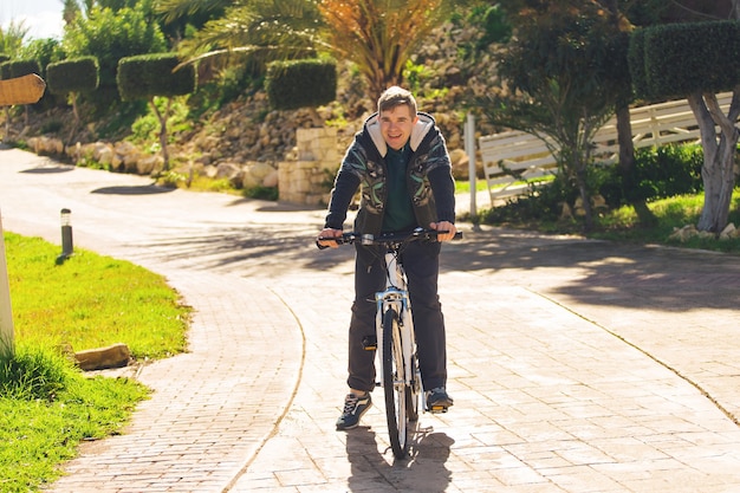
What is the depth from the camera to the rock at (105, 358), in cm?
796.5
